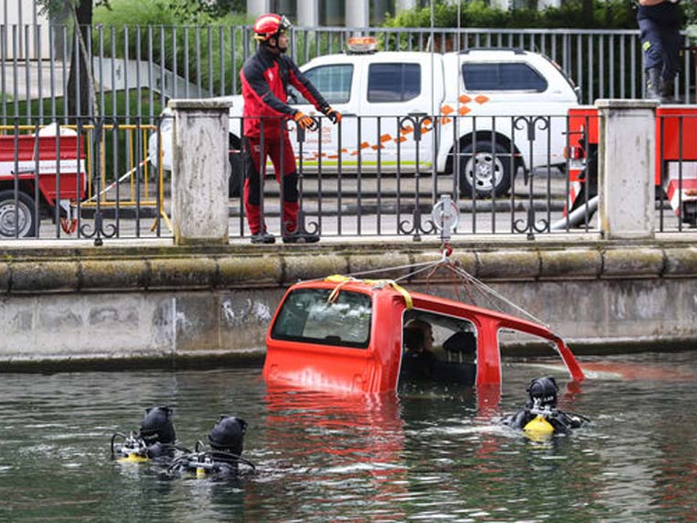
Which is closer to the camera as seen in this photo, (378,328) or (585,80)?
(378,328)

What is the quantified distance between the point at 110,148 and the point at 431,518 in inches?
683

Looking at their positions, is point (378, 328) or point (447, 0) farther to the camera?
point (447, 0)

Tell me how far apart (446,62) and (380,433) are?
12995mm

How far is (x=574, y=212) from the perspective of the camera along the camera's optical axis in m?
18.0

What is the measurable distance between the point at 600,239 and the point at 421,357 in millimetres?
3005

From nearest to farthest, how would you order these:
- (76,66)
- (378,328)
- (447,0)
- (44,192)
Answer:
(378,328), (44,192), (76,66), (447,0)

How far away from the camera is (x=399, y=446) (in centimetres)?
1260

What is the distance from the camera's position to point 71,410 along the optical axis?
13900 millimetres

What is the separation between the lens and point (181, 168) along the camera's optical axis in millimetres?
16178

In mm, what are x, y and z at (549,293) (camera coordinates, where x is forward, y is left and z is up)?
(16633, -1703, -273)

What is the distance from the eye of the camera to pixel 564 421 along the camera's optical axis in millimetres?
13017

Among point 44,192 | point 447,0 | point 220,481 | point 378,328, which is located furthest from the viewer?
point 447,0

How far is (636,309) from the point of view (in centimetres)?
1685

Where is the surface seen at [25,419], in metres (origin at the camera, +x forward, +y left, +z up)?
(13.56, 2.22, -1.09)

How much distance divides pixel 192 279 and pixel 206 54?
12095 millimetres

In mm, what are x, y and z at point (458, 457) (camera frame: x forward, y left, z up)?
(12309, -691, -1226)

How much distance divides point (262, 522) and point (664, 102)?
37.1 feet

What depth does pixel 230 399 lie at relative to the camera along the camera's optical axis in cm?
1435

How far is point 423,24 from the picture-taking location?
112 ft

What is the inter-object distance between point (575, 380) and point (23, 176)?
18.1 ft

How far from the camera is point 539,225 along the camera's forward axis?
756 inches

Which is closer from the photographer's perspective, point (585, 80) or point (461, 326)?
point (461, 326)
